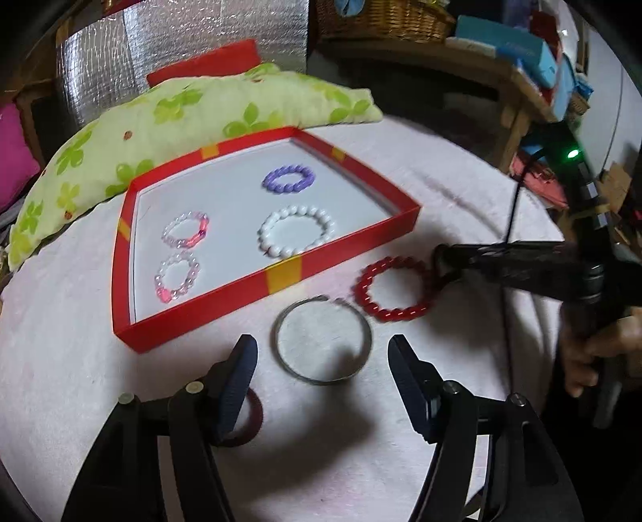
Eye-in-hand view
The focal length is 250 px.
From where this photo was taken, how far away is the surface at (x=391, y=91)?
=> That's 833 millimeters.
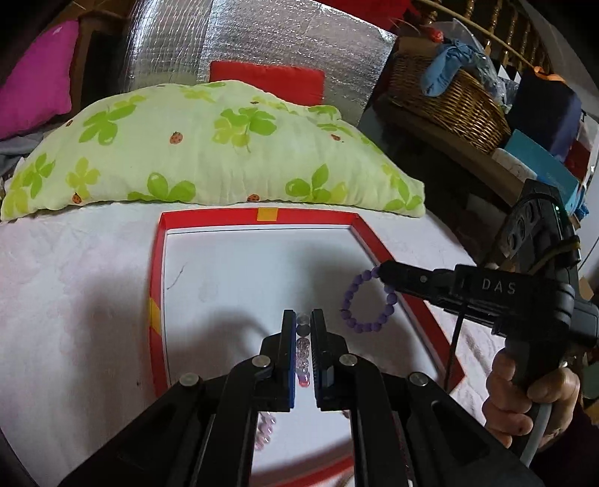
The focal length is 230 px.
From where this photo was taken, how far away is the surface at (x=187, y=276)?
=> That's 202 millimeters.
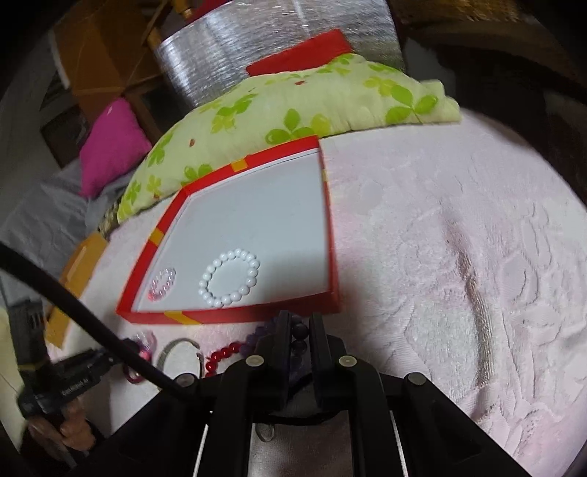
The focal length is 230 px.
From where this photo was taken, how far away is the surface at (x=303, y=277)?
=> That's 186 millimeters.
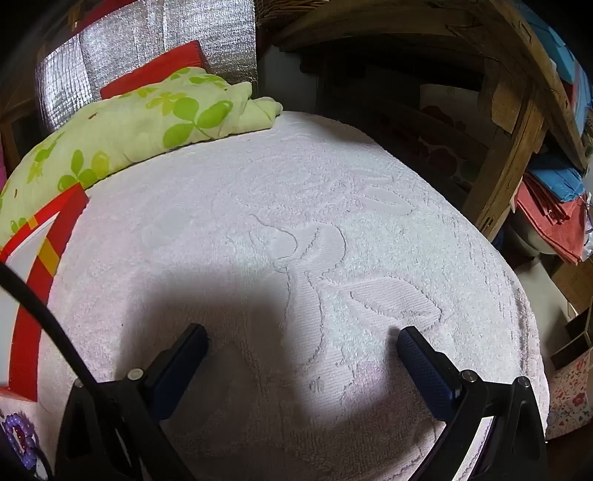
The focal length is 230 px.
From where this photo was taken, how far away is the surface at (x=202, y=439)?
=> That's 66 millimeters.
